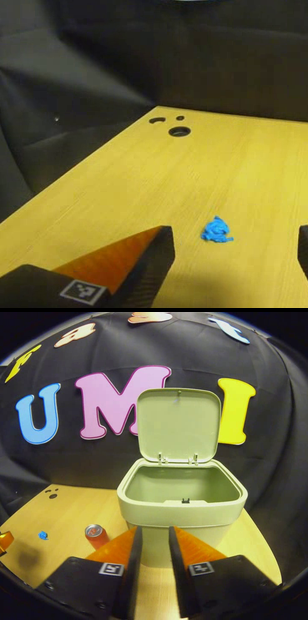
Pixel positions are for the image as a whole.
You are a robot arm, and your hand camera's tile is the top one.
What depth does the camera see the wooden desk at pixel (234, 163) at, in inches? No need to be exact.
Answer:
19
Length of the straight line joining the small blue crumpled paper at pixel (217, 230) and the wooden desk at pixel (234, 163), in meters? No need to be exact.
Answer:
0.19
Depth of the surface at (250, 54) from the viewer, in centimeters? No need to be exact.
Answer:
51
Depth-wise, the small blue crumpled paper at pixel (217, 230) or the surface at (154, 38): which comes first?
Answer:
small blue crumpled paper at pixel (217, 230)
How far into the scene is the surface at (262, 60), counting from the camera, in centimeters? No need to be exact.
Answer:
51
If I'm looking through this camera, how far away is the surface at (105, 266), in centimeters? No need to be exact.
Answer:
12
